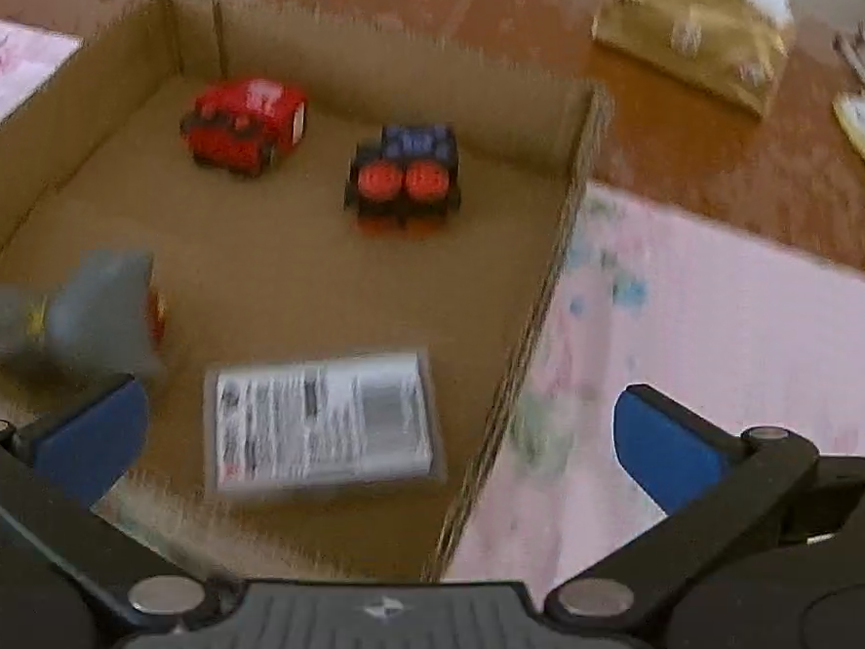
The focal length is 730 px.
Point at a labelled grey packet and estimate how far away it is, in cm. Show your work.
Position in the image: (321, 421)
Opposite edges: (204, 436), (435, 416)
Span in the image = √((435 − 204)² + (436 − 416)²) = 232 px
True span ≈ 8.6 cm
Distance from the camera = focal length × true span / span in the image = 730 × 8.6 / 232 = 27.1 cm
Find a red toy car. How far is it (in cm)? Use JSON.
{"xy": [245, 125], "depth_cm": 34.3}
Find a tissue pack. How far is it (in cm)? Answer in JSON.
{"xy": [694, 25], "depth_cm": 42.2}
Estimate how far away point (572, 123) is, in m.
0.342
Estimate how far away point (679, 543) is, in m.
0.063
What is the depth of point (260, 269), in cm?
32.4
